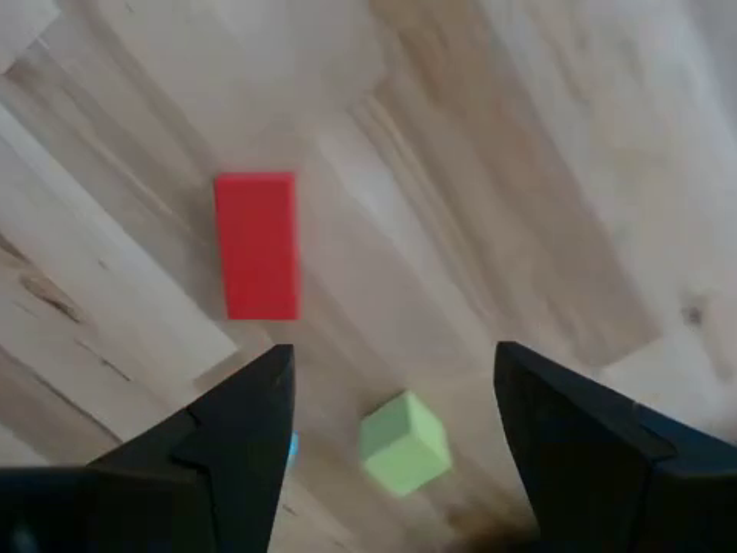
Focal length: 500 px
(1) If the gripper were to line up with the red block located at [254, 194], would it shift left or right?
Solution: Left, judging by the image.
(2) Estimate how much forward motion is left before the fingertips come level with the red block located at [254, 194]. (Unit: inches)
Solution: 3.8 inches forward.
